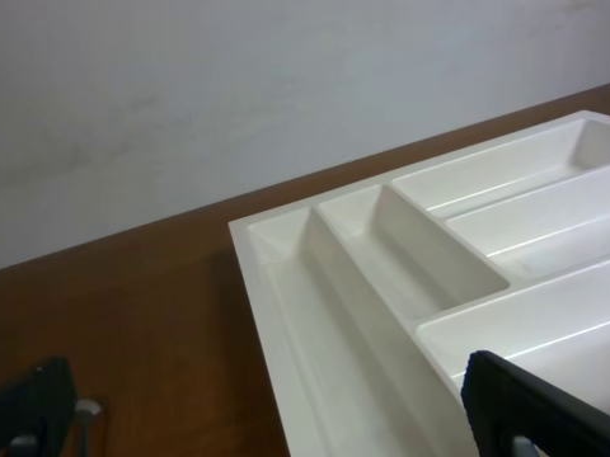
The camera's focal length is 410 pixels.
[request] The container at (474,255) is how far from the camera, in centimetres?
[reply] The camera is separated from the container at (474,255) by 32 centimetres.
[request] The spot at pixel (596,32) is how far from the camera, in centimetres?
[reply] The camera is separated from the spot at pixel (596,32) by 67 centimetres.
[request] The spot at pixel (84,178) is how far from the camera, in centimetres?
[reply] The camera is separated from the spot at pixel (84,178) by 54 centimetres.
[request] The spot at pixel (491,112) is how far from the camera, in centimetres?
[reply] The camera is separated from the spot at pixel (491,112) by 68 centimetres.
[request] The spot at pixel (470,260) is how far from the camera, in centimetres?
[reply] The camera is separated from the spot at pixel (470,260) by 32 centimetres.
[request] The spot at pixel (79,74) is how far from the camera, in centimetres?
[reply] The camera is separated from the spot at pixel (79,74) by 49 centimetres.
